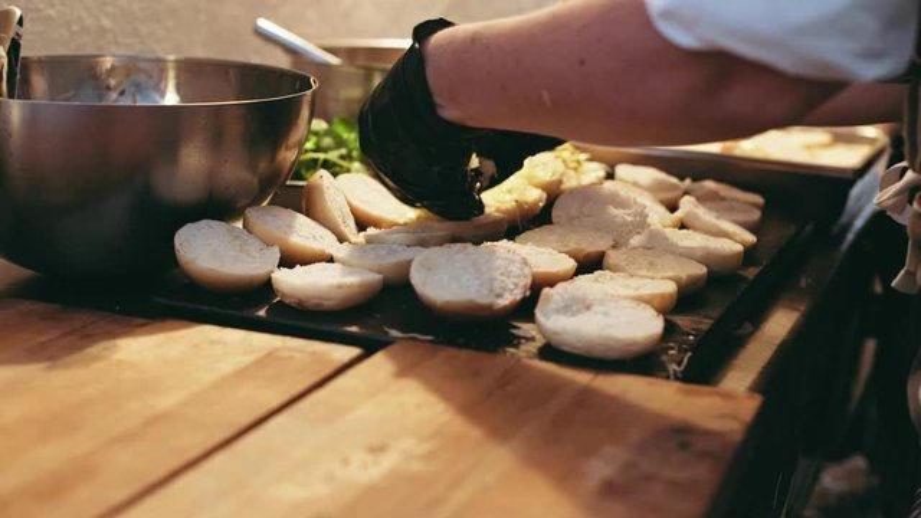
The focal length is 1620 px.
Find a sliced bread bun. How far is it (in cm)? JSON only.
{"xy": [596, 323], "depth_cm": 120.8}
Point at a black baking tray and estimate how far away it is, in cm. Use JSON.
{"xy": [521, 333], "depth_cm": 125.9}
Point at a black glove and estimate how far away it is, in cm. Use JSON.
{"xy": [435, 141], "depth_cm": 133.8}
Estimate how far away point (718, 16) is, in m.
1.061
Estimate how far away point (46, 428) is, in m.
1.079
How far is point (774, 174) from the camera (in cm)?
174.0
